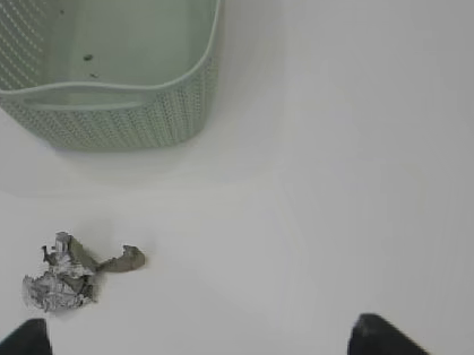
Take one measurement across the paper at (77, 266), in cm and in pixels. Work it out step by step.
True size ≈ 4.4 cm
Endpoints: (56, 237), (96, 293)
Size in pixels = √((96 - 56)² + (293 - 237)²) = 69 px
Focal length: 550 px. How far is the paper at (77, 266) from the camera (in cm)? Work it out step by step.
Distance from the camera = focal length · true size / size in pixels = 550 · 4.4 / 69 = 35.1 cm
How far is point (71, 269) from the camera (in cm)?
34.8
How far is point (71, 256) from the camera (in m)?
0.347
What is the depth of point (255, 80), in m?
0.408
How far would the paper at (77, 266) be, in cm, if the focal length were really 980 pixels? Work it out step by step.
Distance from the camera = focal length · true size / size in pixels = 980 · 4.4 / 69 = 62.5 cm
